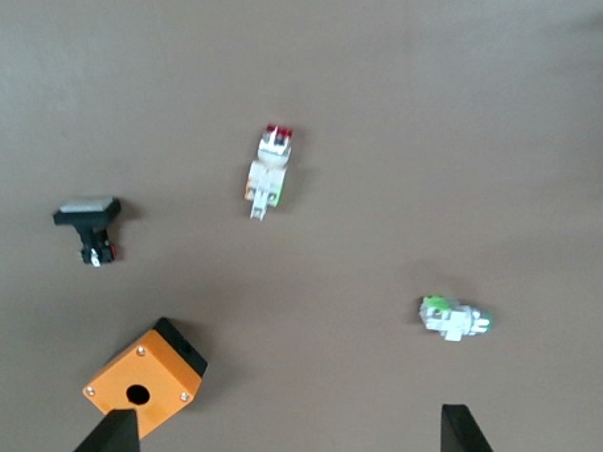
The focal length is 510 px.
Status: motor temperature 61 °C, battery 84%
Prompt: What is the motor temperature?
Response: 61 °C

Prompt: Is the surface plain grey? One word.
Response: Yes

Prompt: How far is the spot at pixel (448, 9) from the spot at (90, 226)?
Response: roughly 37.3 centimeters

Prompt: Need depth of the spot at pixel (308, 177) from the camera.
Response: roughly 48.3 centimeters

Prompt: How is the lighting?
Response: The lighting is soft and fairly even, with faint shadows beside the objects.

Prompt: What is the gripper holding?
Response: The gripper isn't holding anything.

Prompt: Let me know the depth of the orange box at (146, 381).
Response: roughly 46.6 centimeters

